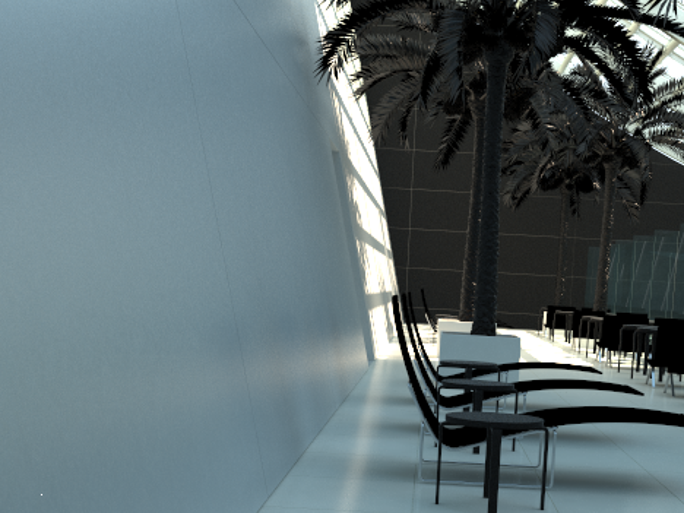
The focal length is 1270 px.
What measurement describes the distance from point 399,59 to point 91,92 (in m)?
17.4

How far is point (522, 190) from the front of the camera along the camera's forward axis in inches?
1560

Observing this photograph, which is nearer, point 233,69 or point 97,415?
point 97,415

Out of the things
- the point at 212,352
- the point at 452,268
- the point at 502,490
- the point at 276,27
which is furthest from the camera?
the point at 452,268

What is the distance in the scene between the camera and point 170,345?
525 cm

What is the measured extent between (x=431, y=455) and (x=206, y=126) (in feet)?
10.3

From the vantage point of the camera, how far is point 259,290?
27.0ft

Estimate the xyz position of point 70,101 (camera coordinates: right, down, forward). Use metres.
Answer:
(-0.90, -0.50, 4.46)

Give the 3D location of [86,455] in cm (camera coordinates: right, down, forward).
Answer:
(-76, 59, 379)

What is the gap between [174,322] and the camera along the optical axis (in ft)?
17.8

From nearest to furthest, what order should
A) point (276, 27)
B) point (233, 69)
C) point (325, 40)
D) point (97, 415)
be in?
point (97, 415)
point (233, 69)
point (276, 27)
point (325, 40)

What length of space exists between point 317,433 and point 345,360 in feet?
13.7

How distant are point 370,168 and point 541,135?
409 inches

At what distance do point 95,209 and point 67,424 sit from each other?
1.04 m

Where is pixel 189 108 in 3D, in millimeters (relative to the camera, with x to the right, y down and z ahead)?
(-781, -744, 6845)

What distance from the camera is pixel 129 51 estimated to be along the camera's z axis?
5593 mm

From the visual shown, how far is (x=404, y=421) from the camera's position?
1138 cm

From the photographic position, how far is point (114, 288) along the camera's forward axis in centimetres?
453

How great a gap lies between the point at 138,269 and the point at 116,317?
50 cm

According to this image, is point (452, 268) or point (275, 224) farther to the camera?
point (452, 268)

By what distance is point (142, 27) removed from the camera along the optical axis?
19.7 feet

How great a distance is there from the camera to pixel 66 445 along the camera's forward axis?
3615 mm

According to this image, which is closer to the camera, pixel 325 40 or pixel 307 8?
pixel 325 40
